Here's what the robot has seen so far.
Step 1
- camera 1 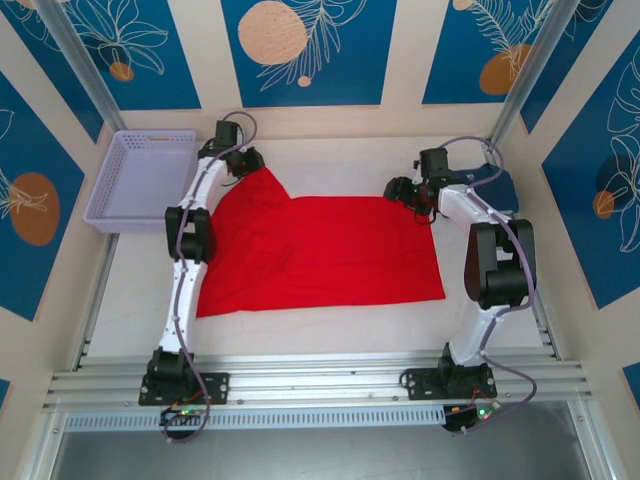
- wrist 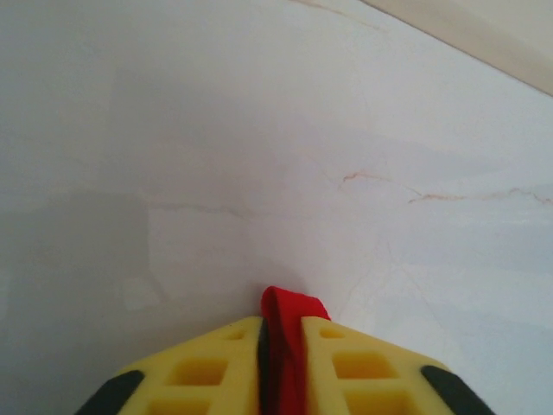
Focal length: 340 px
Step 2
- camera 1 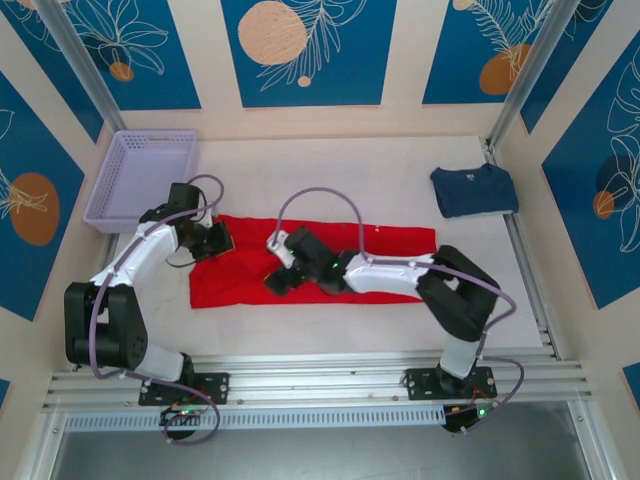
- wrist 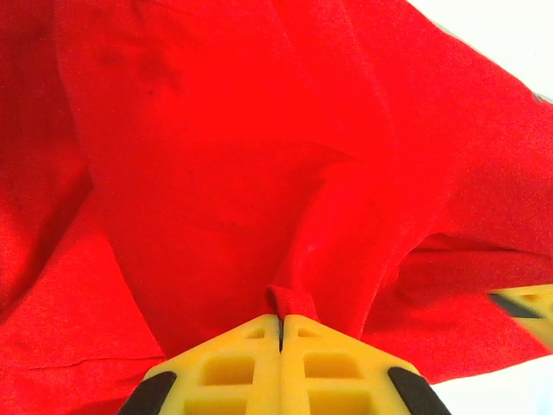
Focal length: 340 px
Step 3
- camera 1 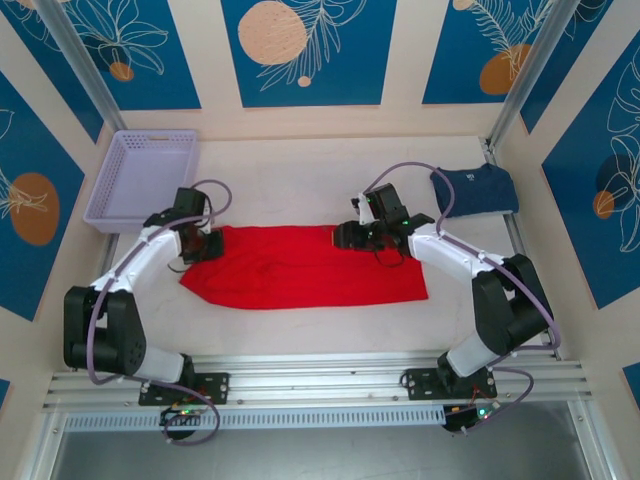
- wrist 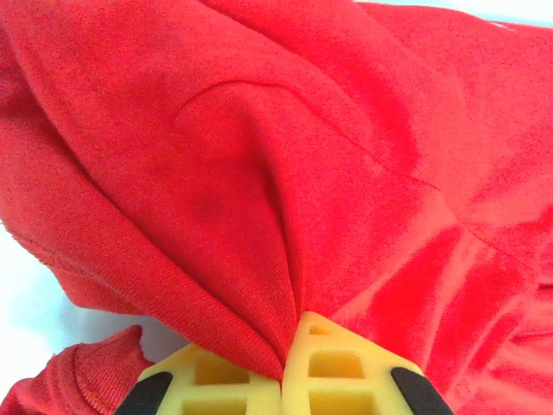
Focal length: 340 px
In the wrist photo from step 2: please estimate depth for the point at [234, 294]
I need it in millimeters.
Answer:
179
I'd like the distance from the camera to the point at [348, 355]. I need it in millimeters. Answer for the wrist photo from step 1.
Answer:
71
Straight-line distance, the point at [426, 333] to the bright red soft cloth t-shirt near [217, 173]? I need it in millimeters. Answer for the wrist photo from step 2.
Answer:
215
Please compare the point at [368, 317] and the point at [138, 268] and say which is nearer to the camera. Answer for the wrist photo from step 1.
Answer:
point at [138, 268]
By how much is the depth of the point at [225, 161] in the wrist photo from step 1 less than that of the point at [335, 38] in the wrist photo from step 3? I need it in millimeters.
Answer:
31
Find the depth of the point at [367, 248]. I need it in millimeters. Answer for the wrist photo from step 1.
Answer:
117
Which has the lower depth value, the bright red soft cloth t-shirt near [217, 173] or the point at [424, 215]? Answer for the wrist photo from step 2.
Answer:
bright red soft cloth t-shirt near [217, 173]
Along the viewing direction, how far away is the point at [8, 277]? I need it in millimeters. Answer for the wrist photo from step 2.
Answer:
132
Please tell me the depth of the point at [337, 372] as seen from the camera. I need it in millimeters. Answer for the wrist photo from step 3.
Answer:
73
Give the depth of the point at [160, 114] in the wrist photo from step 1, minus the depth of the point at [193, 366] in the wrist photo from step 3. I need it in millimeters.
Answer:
20
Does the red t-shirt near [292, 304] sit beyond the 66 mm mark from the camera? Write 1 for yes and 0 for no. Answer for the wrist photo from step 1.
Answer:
1
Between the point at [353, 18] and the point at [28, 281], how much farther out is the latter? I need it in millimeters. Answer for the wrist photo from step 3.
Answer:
26
